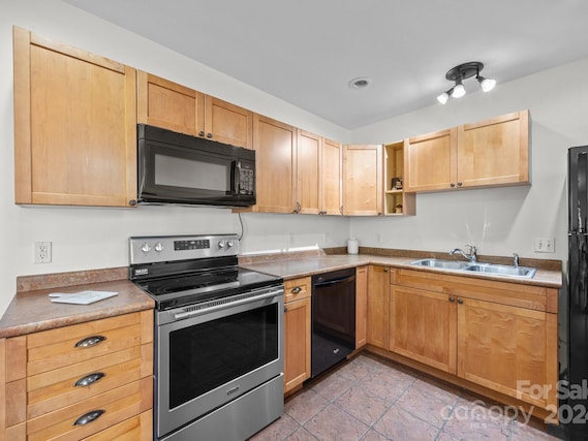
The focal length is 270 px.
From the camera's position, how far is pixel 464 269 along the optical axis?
2627mm

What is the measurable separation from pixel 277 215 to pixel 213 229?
735 mm

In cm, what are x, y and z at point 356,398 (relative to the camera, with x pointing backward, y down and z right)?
(-208, 137, 48)

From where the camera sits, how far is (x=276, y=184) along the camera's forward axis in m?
2.36

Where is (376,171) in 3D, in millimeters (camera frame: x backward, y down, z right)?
(-3082, -556, 945)

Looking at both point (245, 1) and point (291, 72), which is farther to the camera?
point (291, 72)

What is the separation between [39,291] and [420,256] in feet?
10.5

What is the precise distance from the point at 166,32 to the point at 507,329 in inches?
124

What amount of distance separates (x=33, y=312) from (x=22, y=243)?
572mm

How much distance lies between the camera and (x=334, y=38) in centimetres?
187

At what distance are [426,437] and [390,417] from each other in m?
0.24

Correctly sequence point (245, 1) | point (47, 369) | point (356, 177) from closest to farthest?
point (47, 369) → point (245, 1) → point (356, 177)

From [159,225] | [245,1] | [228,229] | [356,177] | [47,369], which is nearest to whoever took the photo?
[47,369]

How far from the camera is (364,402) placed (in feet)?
6.67

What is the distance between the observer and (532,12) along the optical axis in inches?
63.9

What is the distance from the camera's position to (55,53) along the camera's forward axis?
4.46ft

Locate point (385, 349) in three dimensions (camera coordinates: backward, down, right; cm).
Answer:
(-261, 125, 89)

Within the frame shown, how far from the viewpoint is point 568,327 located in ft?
5.26

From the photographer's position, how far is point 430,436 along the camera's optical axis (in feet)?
5.60

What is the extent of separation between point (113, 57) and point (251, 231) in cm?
163

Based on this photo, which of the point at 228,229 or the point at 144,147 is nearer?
the point at 144,147

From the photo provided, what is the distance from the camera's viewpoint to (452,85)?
247cm

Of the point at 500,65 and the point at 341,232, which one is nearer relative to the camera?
the point at 500,65
